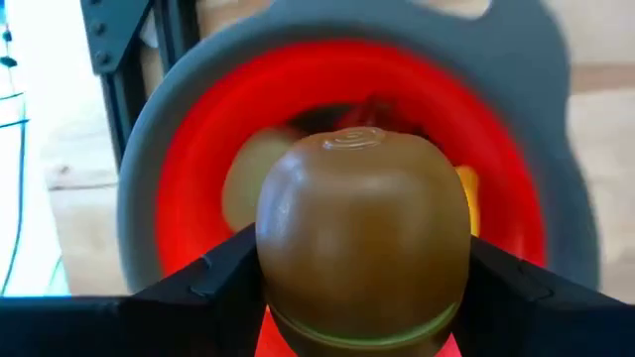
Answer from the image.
| the brown kiwi at 364,236 depth value | 6.7 centimetres. |
| farthest of point 273,337 and point 65,62 | Point 65,62. |
| est. distance point 348,169 to the brown kiwi at 364,236 | 1.5 centimetres. |
| range to point 262,315 | 9.0 centimetres. |
| depth to point 323,70 | 14.4 centimetres. |
| depth of point 226,315 | 6.4 centimetres. |
